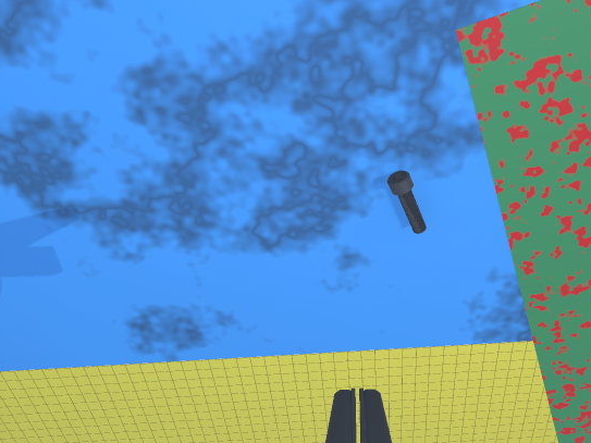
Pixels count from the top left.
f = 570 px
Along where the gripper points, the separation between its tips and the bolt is 12 centimetres.
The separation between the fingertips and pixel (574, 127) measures 15 centimetres.
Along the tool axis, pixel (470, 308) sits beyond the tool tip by 12 centimetres.
